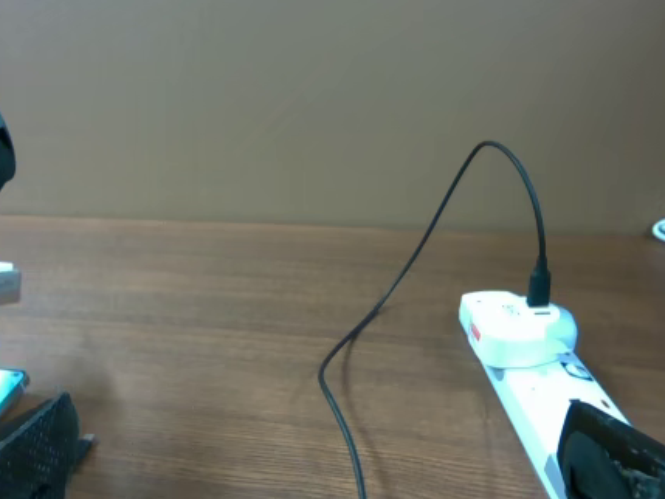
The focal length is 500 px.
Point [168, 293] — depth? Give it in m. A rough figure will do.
It's roughly 0.49 m from the lens.
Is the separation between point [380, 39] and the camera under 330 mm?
no
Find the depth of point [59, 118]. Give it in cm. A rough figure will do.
It's about 62 cm away.
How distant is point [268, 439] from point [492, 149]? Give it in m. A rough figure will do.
approx 0.42 m
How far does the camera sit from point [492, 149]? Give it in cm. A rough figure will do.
It's about 59 cm away.
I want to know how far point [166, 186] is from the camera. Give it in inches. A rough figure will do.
It's 26 in away.
